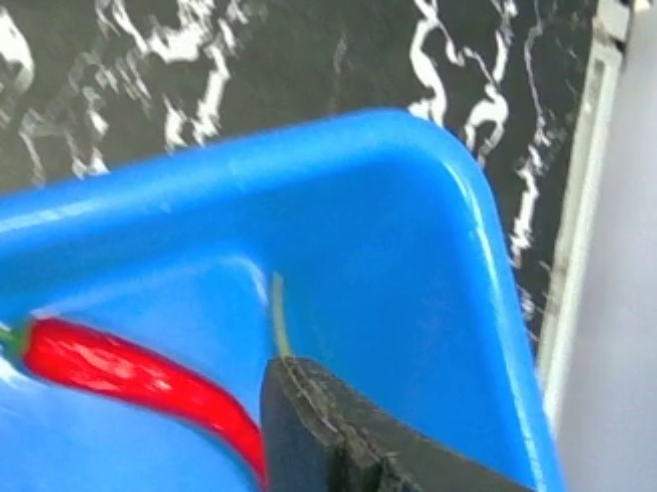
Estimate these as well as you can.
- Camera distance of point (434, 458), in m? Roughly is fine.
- About 0.10 m from the camera.
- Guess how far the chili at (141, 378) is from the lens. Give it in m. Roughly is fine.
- Roughly 0.35 m.
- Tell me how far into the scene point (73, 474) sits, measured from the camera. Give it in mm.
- Approximately 360 mm.
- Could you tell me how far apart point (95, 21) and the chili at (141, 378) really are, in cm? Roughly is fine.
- It's about 16 cm.
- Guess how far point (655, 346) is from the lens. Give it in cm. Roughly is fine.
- I'd estimate 51 cm.
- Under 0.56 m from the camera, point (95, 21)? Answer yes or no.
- Yes.
